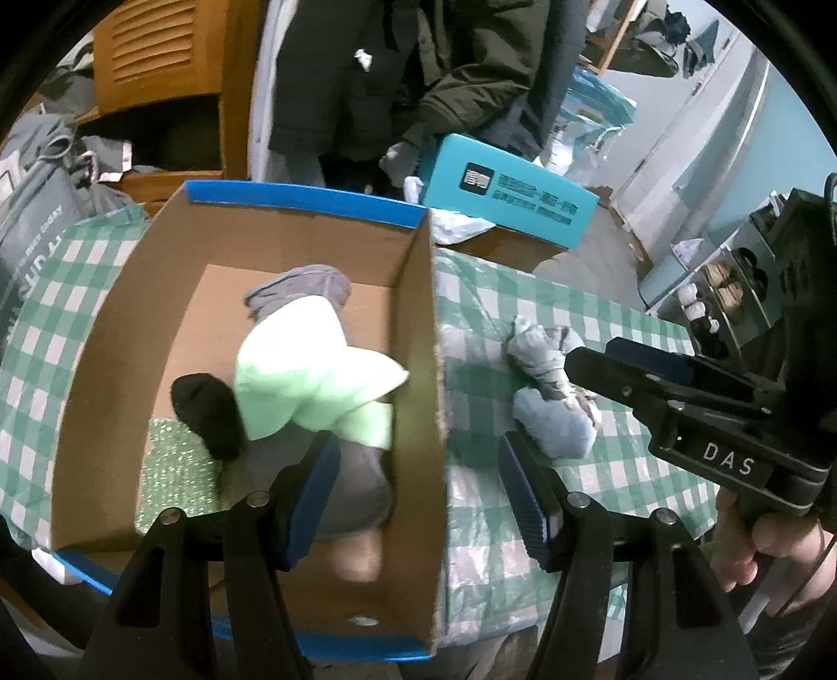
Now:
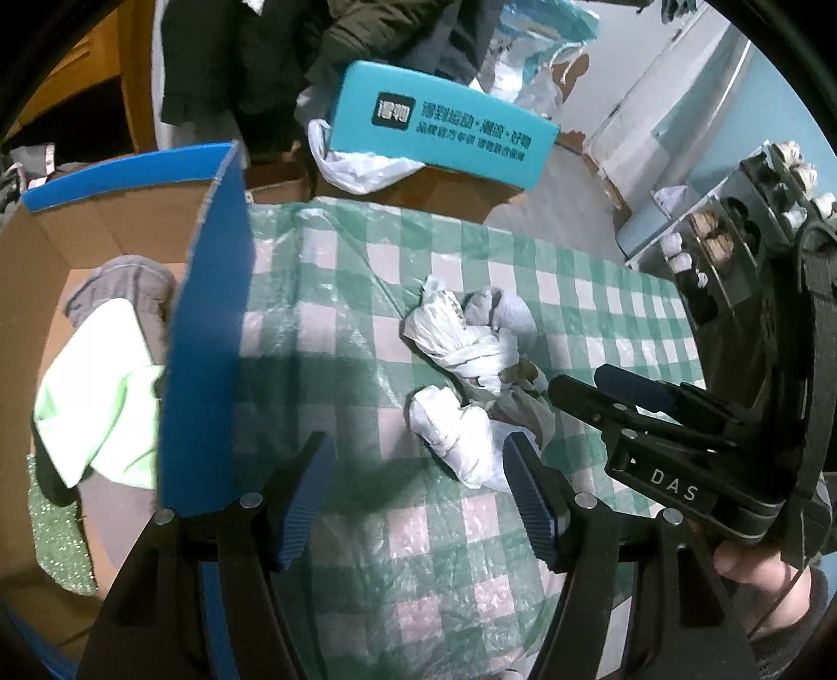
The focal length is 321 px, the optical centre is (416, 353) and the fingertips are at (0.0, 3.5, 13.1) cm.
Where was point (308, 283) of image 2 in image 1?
[445, 311]
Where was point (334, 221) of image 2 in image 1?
[455, 268]
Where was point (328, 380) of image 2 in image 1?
[464, 377]
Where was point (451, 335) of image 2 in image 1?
[541, 352]
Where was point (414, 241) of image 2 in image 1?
[506, 289]
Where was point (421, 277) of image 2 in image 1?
[512, 315]
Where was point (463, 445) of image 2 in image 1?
[550, 426]
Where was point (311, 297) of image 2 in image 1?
[448, 321]
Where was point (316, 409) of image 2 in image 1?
[458, 396]
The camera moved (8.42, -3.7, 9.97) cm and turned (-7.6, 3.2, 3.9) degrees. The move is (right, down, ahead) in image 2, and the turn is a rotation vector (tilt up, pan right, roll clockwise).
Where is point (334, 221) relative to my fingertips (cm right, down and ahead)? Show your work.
In image 1: (455, 268)
Lens distortion: too large to triangulate
Depth ≈ 24.2 cm
Right of the camera ≈ -6.8 cm
Down from the camera ≈ -10.9 cm
From the fingertips = (right, down, depth) - fingertips = (-6.8, -10.9, 24.2) - (0.0, 3.5, 13.1) = (-6.8, -14.4, 11.1) cm
Is that point where the fingertips would close? no
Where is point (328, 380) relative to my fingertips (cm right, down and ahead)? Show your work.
In image 1: (464, 377)
Lens distortion: small
Corrected for the turn = (464, 377) rotated by (7.6, -3.2, -3.9) degrees = (446, 332)
Shift in x = 446 - 328 = 118 px
Pixels from centre = 446 - 416 = 30 px
Depth = (focal length * move right - pixels from centre * move ahead) / shift = (321 * 8.42 - 30 * 9.97) / 118 = (2702.82 - 299.1) / 118 = 2403.72 / 118 = 20.4 cm
Right of the camera = (x - centre x) * depth / focal length = (328 - 416) * 20.4 / 321 = -5.6 cm
Down from the camera = (y - centre y) * depth / focal length = (380 - 353) * 20.4 / 321 = 1.7 cm
From the fingertips = (right, down, depth) - fingertips = (-5.6, 1.7, 20.4) - (0.0, 3.5, 13.1) = (-5.6, -1.8, 7.3) cm
Is that point where the fingertips would close? no
